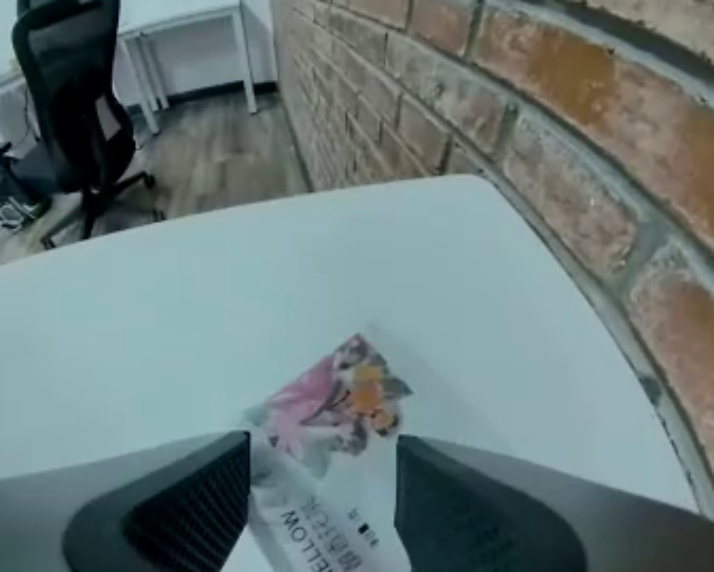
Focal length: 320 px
estimated depth of pixel (284, 155) (cm)	149.3
pixel (251, 81) distance to camera (cm)	172.7
depth to pixel (518, 282) (cm)	15.7
distance camera to pixel (30, 248) (cm)	112.0
pixel (403, 90) depth value (cm)	31.1
distance to pixel (407, 162) minus distance to pixel (518, 73) (cm)	18.0
pixel (518, 282) to pixel (518, 73) dist (cm)	12.6
